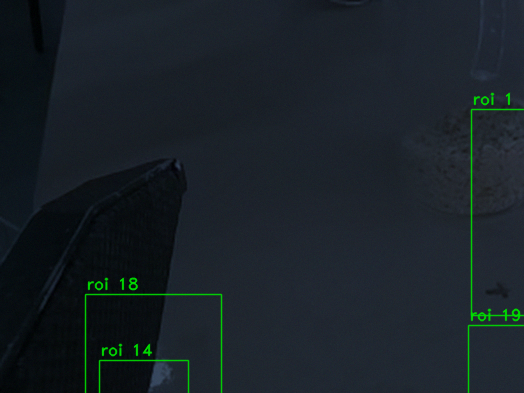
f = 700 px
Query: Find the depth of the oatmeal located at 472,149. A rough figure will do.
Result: approx. 267 mm
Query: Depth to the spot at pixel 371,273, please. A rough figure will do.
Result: approx. 268 mm
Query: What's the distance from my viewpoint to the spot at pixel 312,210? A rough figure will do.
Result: approx. 301 mm
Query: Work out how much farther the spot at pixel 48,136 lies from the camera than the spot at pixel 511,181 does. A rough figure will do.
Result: approx. 114 mm
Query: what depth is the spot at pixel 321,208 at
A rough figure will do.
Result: approx. 301 mm
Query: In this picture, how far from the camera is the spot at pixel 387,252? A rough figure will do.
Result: approx. 274 mm
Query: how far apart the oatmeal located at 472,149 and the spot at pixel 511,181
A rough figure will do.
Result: approx. 22 mm
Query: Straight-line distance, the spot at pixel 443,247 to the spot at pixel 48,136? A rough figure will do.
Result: approx. 223 mm
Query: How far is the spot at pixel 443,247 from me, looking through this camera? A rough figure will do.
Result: approx. 270 mm
